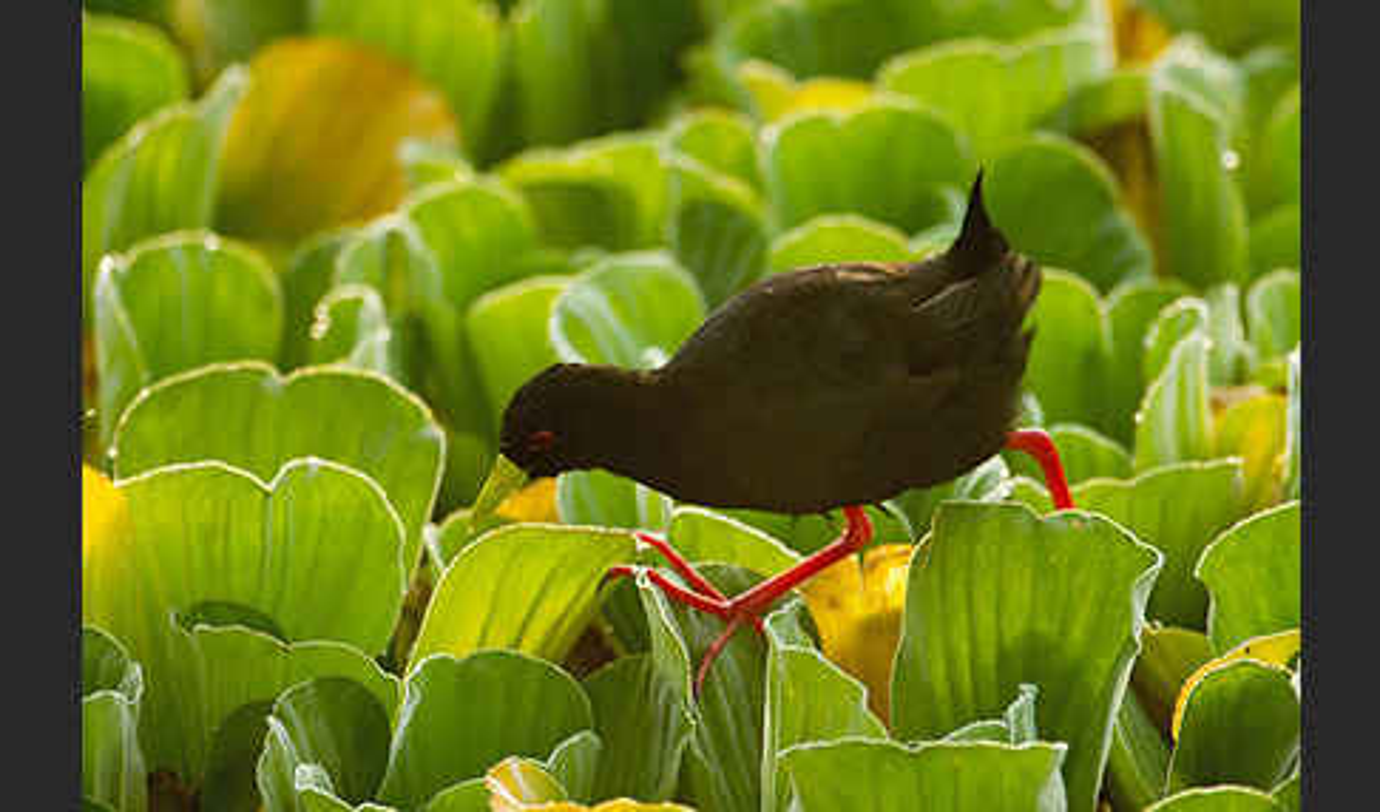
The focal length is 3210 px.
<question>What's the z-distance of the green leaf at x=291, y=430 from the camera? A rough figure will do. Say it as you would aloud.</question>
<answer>Nine hundred sixty-four millimetres</answer>
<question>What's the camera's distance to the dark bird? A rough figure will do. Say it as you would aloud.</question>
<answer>Eight hundred forty-six millimetres</answer>
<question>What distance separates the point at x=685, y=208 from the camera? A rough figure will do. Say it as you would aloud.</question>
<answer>One thousand one hundred thirty-seven millimetres</answer>
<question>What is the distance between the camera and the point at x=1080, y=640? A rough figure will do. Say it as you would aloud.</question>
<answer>Eight hundred forty-four millimetres</answer>
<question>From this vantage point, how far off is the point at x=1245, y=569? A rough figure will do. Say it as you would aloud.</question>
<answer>Eight hundred ninety-five millimetres</answer>
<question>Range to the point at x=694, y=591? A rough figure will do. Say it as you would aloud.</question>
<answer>Eight hundred seventy-seven millimetres</answer>
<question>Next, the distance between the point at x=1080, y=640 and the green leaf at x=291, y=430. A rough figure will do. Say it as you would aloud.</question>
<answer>Two hundred fifty-nine millimetres</answer>
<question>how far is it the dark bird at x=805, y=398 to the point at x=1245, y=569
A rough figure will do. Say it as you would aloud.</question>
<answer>One hundred forty-two millimetres</answer>
